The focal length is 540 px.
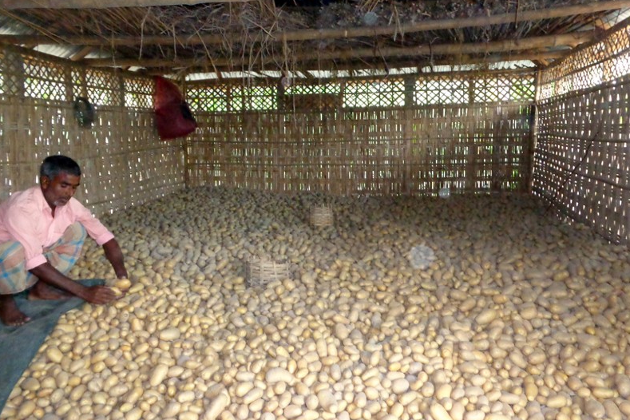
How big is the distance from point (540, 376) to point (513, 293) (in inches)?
27.1

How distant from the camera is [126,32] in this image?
3.61m

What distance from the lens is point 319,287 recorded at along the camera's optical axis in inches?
116

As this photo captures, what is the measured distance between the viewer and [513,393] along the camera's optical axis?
6.75ft

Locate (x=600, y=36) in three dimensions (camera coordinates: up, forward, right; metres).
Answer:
(1.19, 3.74, 1.95)

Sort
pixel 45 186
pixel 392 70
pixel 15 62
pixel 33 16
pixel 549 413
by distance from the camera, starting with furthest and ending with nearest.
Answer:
1. pixel 392 70
2. pixel 15 62
3. pixel 33 16
4. pixel 45 186
5. pixel 549 413

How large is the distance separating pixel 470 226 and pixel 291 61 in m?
1.99

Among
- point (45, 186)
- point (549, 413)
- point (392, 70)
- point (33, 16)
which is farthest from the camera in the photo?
point (392, 70)

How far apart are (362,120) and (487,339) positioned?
3961 mm

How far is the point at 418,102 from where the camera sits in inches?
233

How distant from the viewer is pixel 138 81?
5.74m

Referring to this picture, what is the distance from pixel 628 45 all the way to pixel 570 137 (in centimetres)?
119

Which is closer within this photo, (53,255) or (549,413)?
(549,413)

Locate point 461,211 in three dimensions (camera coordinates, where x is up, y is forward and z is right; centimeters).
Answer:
(-2, 482, 130)

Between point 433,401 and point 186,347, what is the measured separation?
3.54ft

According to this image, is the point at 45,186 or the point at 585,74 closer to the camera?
the point at 45,186

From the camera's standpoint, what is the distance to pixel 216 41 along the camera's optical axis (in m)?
3.68

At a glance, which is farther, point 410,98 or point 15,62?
point 410,98

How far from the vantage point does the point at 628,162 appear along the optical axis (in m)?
3.29

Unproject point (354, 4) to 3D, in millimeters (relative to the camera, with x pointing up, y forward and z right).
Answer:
(1310, 3486, 255)

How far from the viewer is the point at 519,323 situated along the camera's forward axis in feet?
8.13

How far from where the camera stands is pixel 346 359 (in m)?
2.26

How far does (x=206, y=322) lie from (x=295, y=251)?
44.5 inches
